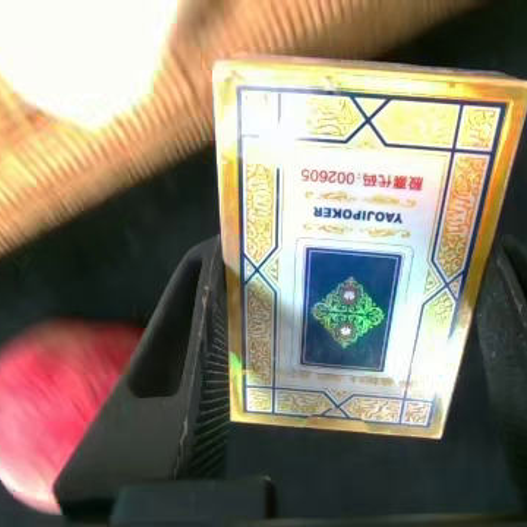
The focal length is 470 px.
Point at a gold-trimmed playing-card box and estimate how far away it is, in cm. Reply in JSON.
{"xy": [368, 147], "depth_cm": 9.2}
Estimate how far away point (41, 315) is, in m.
0.219
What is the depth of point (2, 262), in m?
0.215
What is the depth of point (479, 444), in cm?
21.9
